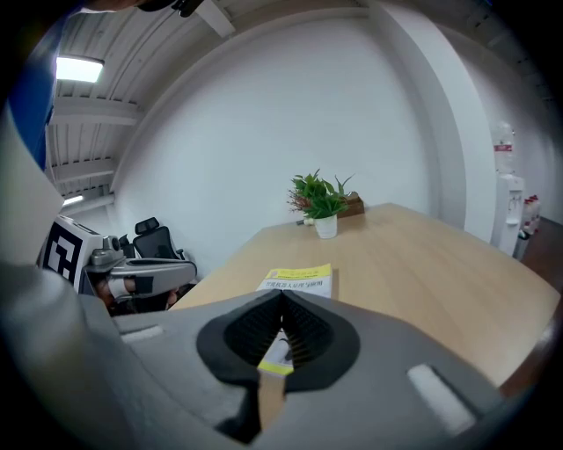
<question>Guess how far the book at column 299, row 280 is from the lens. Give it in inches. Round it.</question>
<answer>13</answer>
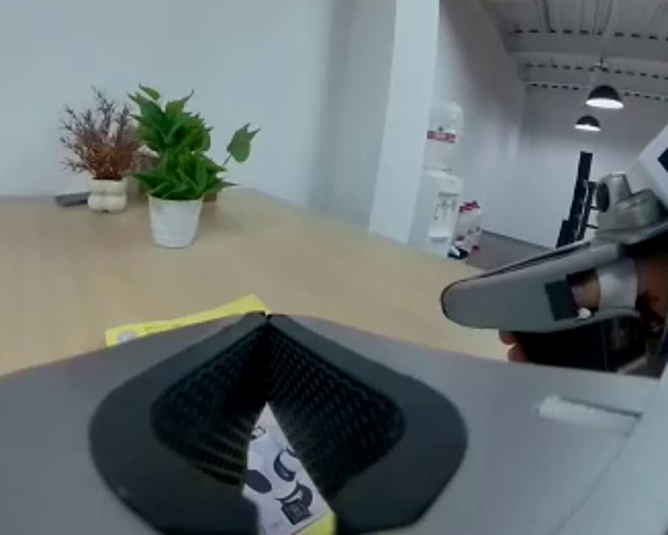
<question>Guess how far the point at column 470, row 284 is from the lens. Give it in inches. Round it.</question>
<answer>7</answer>
